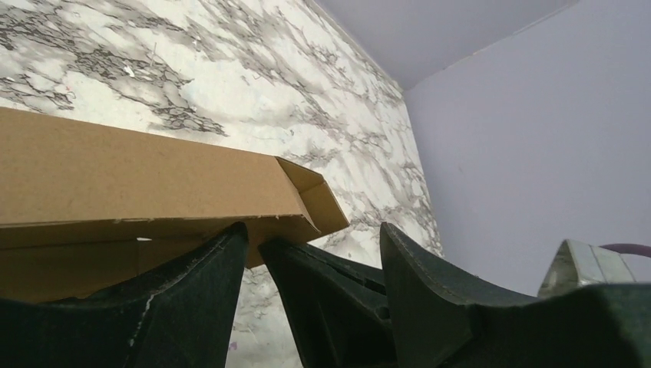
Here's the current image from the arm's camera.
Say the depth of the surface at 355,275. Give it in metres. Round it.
0.18 meters.
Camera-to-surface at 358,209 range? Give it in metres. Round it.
0.47 meters.
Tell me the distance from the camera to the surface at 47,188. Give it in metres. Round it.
0.07 meters.
